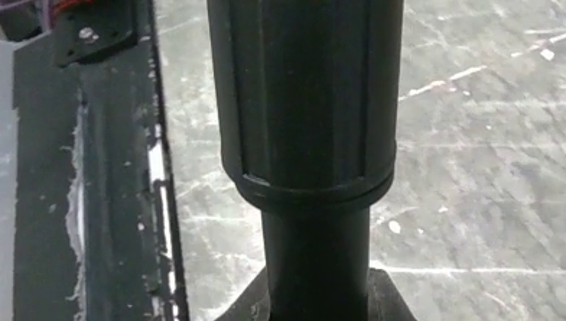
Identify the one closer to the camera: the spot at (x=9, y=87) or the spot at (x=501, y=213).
The spot at (x=501, y=213).

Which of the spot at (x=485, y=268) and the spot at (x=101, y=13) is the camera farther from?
The spot at (x=101, y=13).

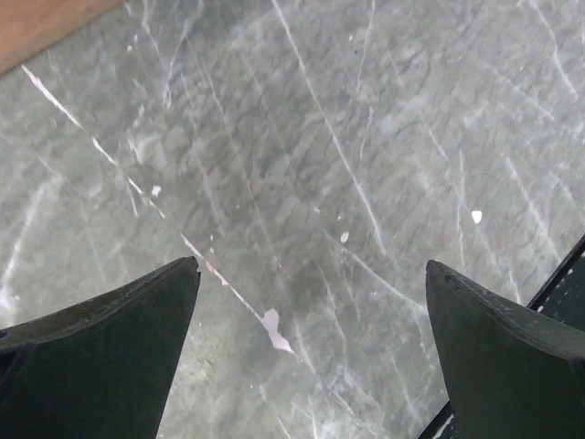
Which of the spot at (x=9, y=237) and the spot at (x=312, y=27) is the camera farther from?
The spot at (x=312, y=27).

